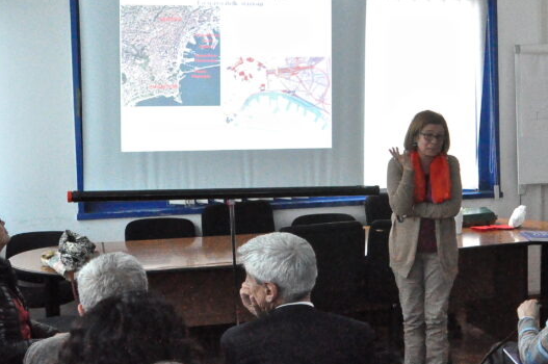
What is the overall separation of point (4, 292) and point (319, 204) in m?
3.66

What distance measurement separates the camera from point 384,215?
5982 millimetres

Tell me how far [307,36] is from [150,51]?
1174mm

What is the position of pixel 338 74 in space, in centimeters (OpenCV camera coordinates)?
(50, -84, 642)

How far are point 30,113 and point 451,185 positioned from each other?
3.31 metres

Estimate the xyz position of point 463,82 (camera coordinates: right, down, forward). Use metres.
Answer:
(1.53, -0.81, 6.62)

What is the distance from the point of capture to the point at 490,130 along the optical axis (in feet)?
21.7

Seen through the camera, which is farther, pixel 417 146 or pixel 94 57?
pixel 94 57

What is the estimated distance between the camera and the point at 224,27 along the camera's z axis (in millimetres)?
6218

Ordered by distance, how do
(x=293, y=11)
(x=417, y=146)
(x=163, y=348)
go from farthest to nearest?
(x=293, y=11) → (x=417, y=146) → (x=163, y=348)

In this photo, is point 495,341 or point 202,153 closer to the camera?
point 495,341

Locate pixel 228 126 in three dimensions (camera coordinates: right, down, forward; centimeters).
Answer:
(-34, -42, 632)

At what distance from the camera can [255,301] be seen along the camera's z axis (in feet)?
8.36

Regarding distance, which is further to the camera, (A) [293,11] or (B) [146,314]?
(A) [293,11]

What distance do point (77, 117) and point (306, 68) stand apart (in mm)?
1709

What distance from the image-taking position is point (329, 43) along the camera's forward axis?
6.38 m

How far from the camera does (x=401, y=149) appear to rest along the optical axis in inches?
262

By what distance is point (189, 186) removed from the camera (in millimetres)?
6334

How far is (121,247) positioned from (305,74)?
2085 millimetres

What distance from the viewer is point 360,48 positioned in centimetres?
642

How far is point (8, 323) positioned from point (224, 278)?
6.79ft

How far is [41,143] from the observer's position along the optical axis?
615cm

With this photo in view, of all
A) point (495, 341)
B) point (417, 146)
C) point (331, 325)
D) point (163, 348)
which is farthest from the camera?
point (495, 341)
